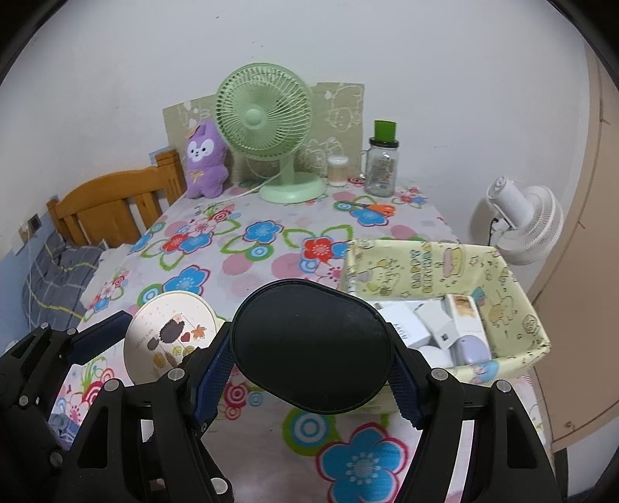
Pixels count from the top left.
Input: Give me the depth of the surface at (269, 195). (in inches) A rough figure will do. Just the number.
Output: 22
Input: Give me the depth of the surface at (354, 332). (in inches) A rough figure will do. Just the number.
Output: 4
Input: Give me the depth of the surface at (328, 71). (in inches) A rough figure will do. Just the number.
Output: 18
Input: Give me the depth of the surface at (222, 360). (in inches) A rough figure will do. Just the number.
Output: 4
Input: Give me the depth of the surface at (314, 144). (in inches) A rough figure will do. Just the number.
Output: 24
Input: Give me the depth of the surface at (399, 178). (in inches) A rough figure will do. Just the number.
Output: 26
